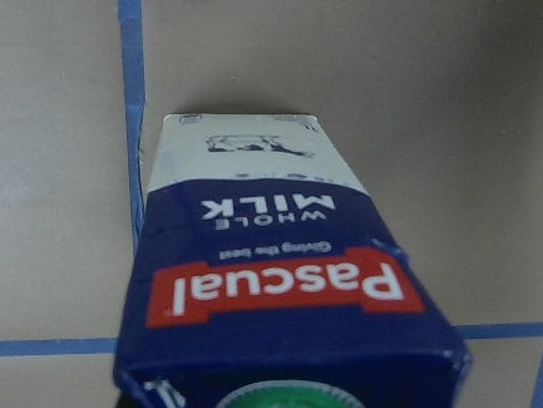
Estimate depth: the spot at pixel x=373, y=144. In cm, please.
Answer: Roughly 30 cm from the viewpoint.
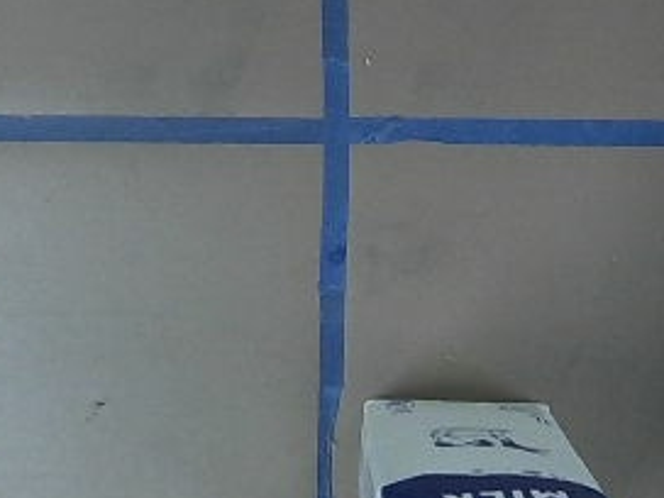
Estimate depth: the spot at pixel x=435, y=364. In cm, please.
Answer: Roughly 45 cm from the viewpoint.
